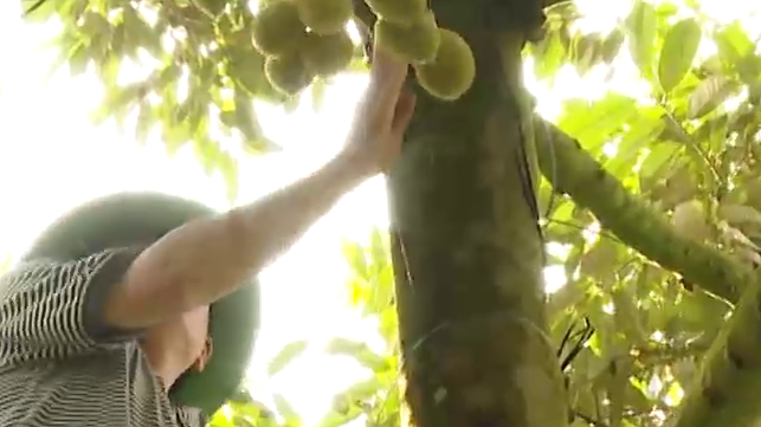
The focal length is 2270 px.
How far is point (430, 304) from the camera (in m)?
2.04
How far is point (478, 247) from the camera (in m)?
2.05
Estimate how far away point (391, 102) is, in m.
2.14
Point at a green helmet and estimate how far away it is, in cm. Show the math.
Position in the image: (143, 232)
Opposite edges: (88, 202), (244, 377)
Size in pixels = √((244 − 88)² + (377 − 202)²) = 234 px
Real size ≈ 28.2 cm
Depth = focal length × real size / size in pixels = 2270 × 28.2 / 234 = 273.6 cm
